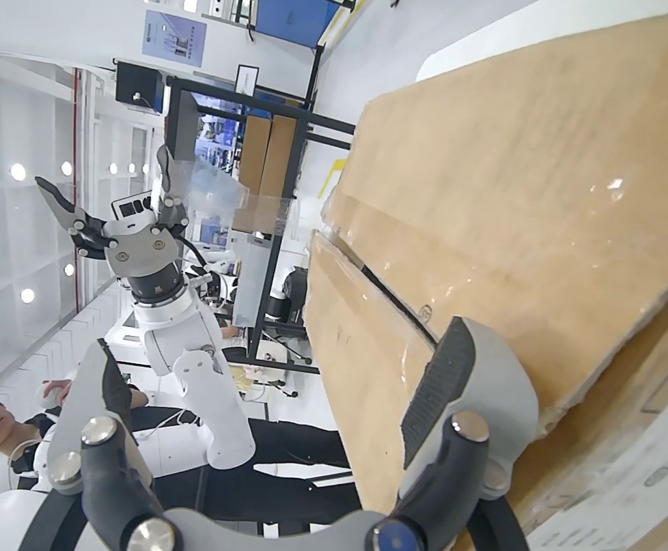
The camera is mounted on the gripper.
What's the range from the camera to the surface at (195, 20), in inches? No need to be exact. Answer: 125 inches.
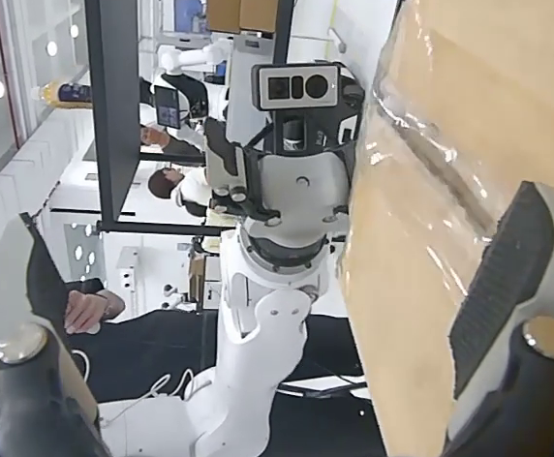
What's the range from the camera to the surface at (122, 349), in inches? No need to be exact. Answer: 36 inches.
